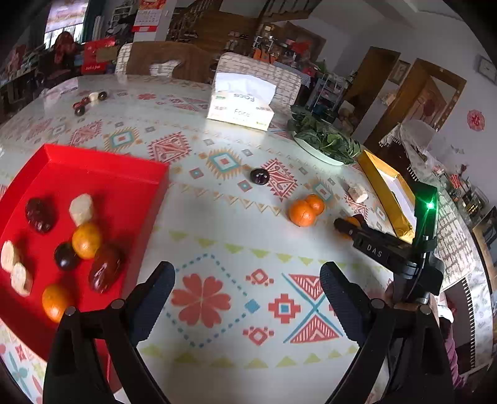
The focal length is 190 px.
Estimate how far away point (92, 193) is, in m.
0.177
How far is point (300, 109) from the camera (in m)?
0.452
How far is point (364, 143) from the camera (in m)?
2.480
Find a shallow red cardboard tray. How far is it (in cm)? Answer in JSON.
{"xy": [126, 188], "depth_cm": 20.0}
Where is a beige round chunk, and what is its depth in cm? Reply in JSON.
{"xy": [85, 215], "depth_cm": 13.4}
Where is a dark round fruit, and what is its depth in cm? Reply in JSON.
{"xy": [259, 176], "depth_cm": 27.0}
